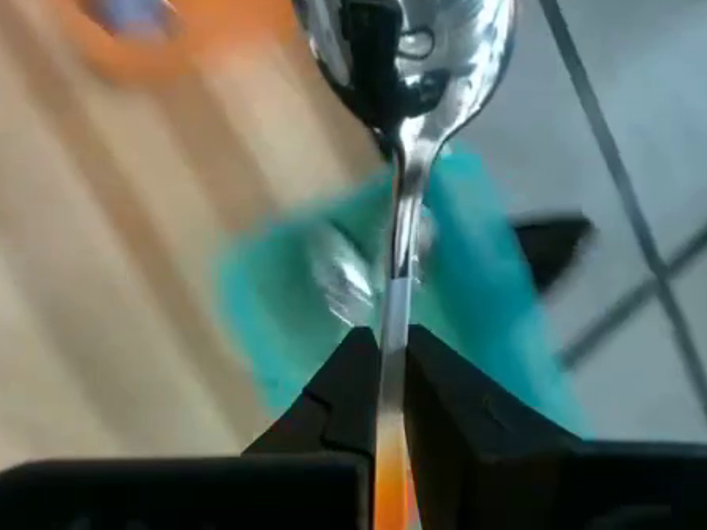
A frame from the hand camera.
Could you check which is nearer to the camera, the silver bowl at <407, 41> or the teal bin at <495, 299>?
Answer: The silver bowl.
How far does the camera sit from pixel <617, 109>?
Answer: 134.8 cm.
Need depth of pixel <79, 323> from the camera.
Answer: 21.4 cm.
what depth is pixel <146, 397> at
Answer: 22.5 cm.
How far away does pixel <470, 310> sit from the point where this was shot?
Answer: 27.2 cm.
How far is the silver bowl at <407, 41> located from the teal bin at <495, 299>?
Answer: 18.2 cm.
nearer the camera? pixel <457, 396> or pixel <329, 108>
Answer: Pixel <457, 396>.
